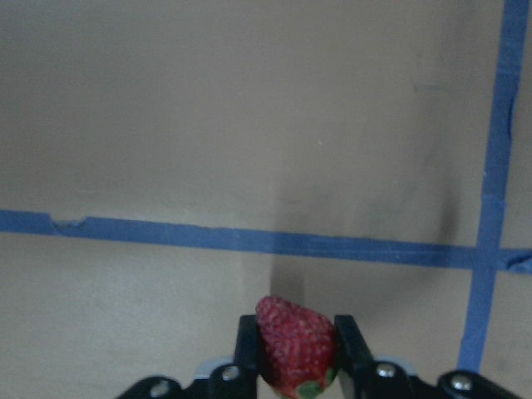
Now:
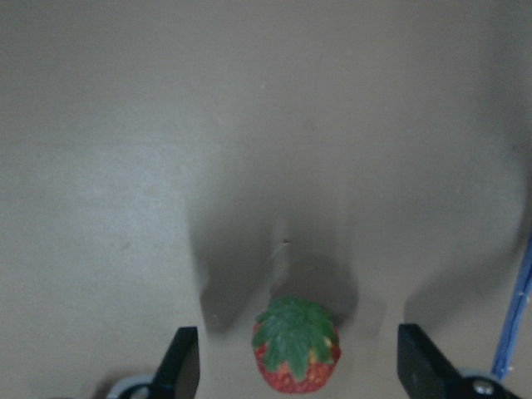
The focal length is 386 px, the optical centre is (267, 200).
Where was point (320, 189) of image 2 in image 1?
out of view
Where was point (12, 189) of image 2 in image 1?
out of view
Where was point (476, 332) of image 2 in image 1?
out of view
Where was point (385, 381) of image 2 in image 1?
out of view
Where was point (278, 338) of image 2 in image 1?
out of view
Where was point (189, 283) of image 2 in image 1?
out of view
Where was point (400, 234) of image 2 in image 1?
out of view
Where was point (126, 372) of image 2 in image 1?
out of view
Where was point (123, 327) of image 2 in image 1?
out of view
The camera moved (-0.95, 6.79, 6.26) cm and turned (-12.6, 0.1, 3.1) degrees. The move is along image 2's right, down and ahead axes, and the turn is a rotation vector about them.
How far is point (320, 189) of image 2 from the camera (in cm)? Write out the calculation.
Same point in image 1: out of view, so can't triangulate
Depth by eye ≈ 13.6 cm
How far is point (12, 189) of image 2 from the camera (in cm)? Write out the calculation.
Same point in image 1: out of view, so can't triangulate
Depth by eye ≈ 13.9 cm
